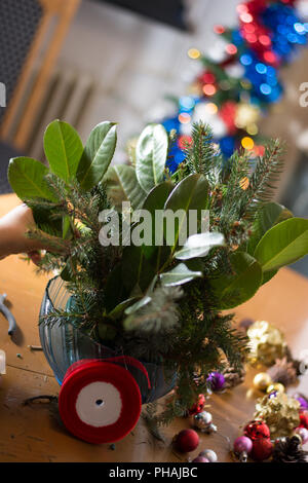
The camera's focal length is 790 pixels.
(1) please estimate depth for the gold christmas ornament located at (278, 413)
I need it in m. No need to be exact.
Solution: 1.03 m
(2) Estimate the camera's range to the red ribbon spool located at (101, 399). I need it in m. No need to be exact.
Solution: 0.84 m
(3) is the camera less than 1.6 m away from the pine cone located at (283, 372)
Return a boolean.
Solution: true
